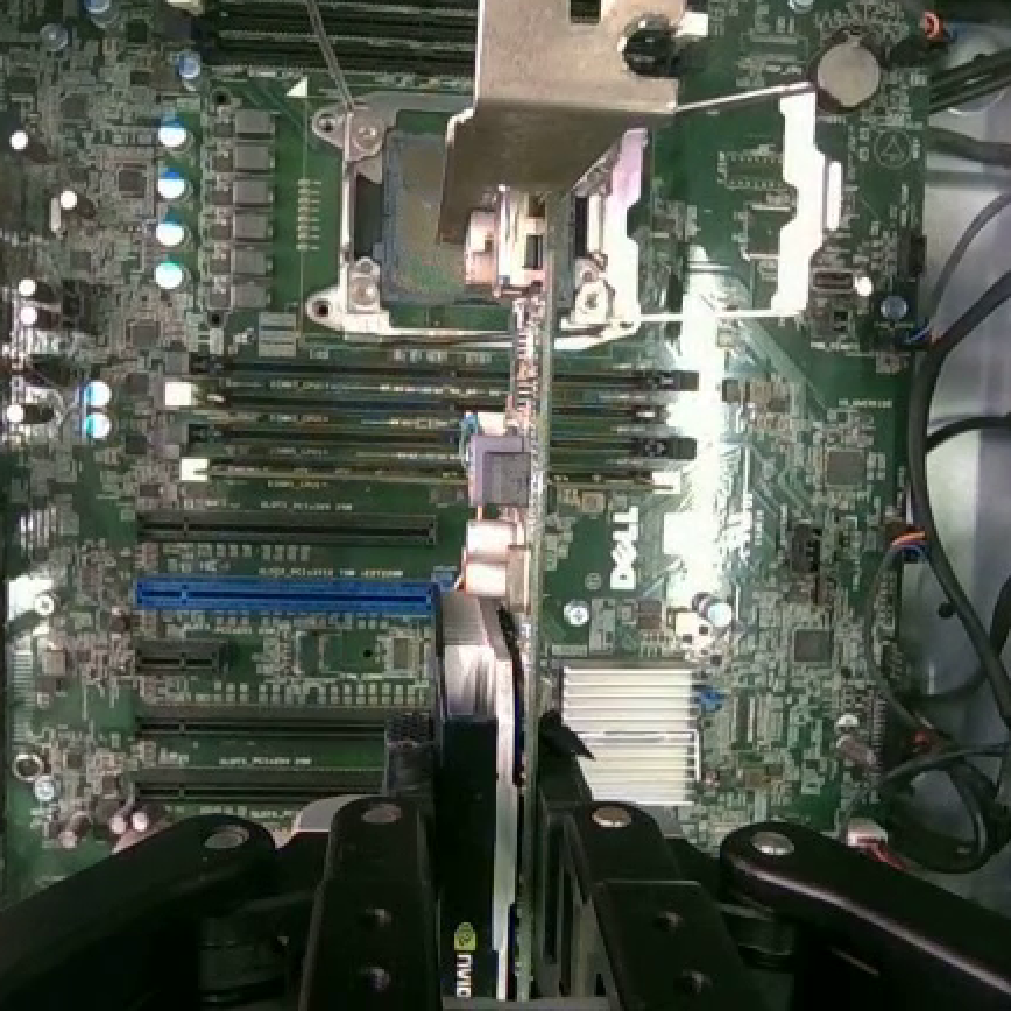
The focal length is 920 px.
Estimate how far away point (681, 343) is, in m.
0.287
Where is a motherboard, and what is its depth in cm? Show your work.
Pixel: (250, 434)
Edges: (15, 394), (902, 394)
Apparent size = 902 - 15 = 887 px
True size: about 27.8 cm
Distance from the camera = focal length * true size / apparent size = 920 * 27.8 / 887 = 28.8 cm
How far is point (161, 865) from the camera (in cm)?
9.6
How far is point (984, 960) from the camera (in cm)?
8.2
